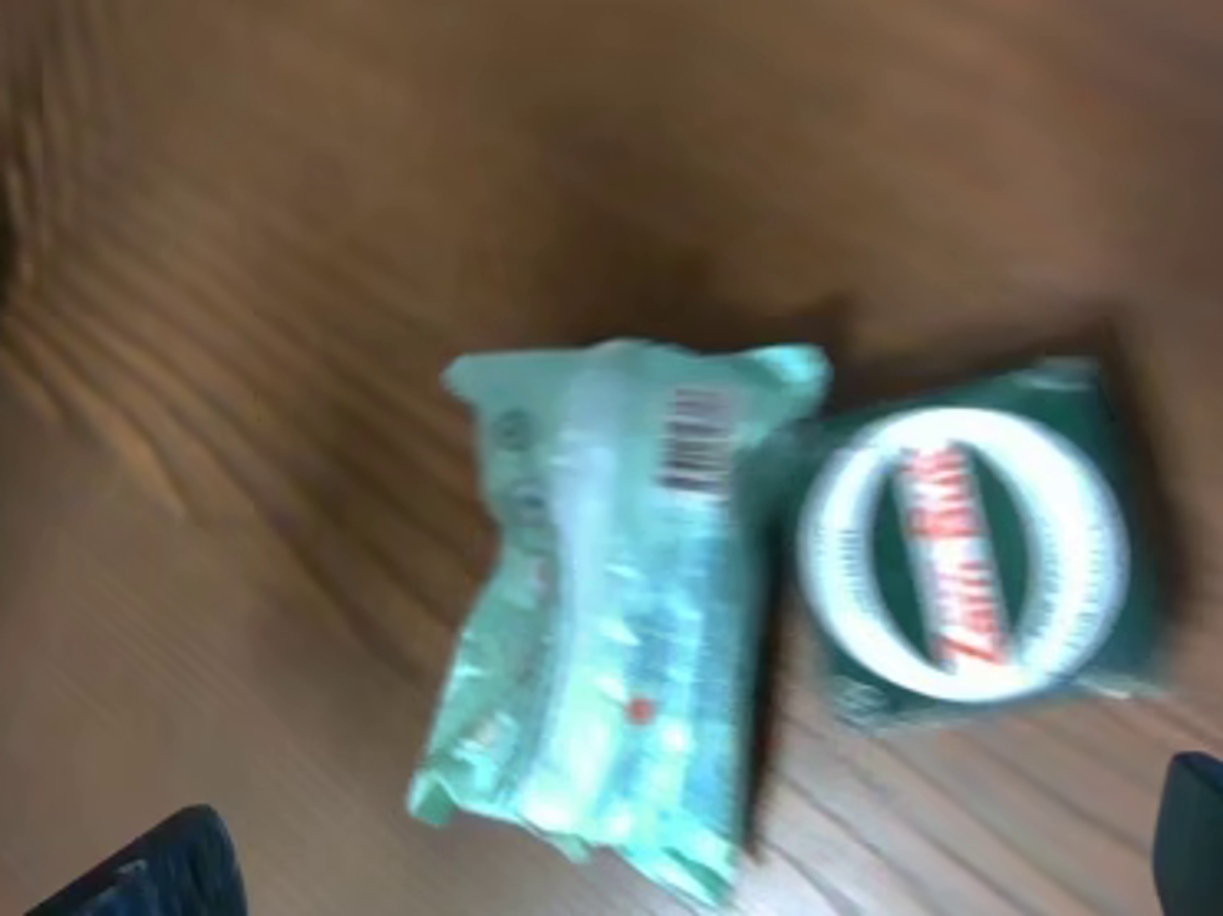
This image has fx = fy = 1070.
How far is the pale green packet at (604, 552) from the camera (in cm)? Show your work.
Physical size ≈ 11.2 cm
Edge pixels: (551, 838), (643, 343)
Apparent size = √((643 - 551)² + (838 - 343)²) = 503 px
Depth = focal length × physical size / apparent size = 1070 × 11.2 / 503 = 23.8 cm
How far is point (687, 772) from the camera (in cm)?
23.2
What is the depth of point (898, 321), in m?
0.240
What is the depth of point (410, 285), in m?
0.292
